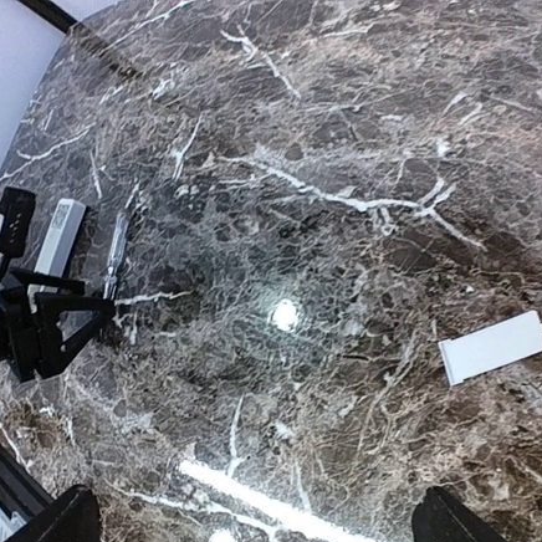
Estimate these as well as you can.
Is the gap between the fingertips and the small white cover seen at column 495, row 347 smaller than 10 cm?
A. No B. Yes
A. No
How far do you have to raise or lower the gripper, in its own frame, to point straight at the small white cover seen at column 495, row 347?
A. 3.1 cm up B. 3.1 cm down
B. 3.1 cm down
